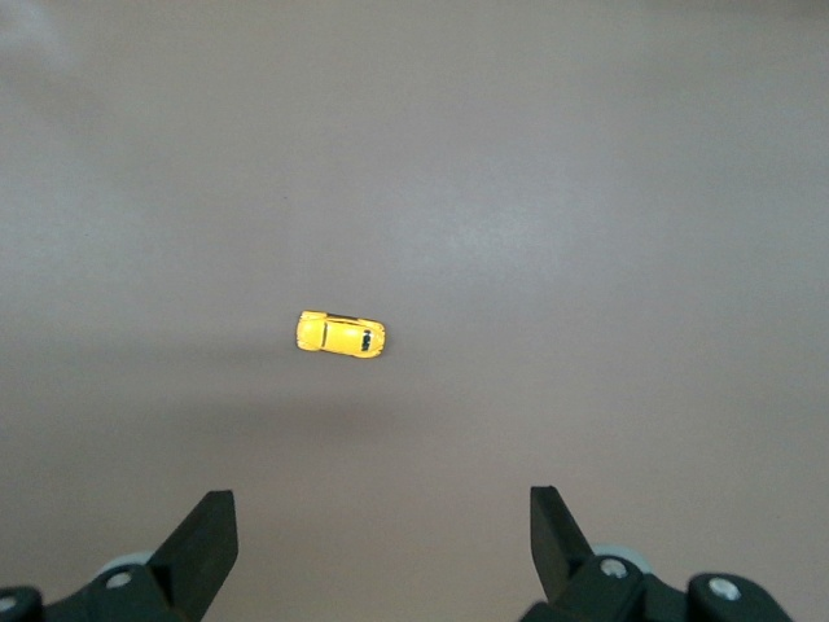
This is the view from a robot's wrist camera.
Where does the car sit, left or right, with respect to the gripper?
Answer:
Left
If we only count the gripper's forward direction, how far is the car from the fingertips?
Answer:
0.423m
